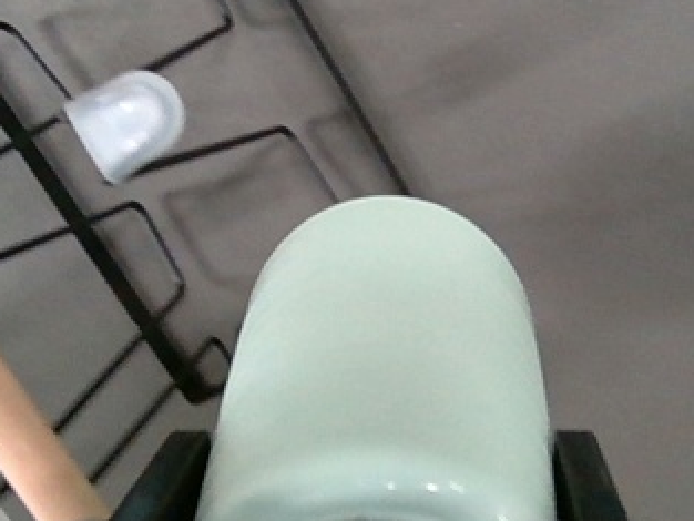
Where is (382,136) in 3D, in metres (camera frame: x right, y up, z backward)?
(0.015, 0.050, -0.344)

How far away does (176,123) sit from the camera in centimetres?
18.0

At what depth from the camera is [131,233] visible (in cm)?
37.4

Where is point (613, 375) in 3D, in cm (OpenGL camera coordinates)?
(11.5, -5.0, -36.8)

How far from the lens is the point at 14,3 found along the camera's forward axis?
0.347 metres

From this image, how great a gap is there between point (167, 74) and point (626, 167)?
0.189 metres

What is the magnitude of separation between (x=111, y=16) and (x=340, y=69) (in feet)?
0.307

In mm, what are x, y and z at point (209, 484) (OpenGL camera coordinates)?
(-21, -34, -137)

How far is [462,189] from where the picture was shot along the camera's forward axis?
34.8 cm

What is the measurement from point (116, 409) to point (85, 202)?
0.318 feet

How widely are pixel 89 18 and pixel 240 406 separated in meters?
0.245

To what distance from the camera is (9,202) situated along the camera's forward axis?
14.89 inches

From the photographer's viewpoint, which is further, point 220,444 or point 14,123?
point 14,123

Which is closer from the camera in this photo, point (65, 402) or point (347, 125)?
point (347, 125)

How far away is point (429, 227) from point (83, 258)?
0.236 meters

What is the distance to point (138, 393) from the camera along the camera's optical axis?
15.73 inches

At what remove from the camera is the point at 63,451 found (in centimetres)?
20.7

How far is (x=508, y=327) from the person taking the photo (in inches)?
6.46

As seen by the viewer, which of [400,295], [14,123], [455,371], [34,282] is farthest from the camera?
[34,282]

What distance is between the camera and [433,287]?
0.164 m

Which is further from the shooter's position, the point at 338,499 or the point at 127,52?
the point at 127,52

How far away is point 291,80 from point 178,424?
166 millimetres

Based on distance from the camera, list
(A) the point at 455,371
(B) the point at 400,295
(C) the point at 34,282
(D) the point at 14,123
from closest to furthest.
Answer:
(A) the point at 455,371 < (B) the point at 400,295 < (D) the point at 14,123 < (C) the point at 34,282
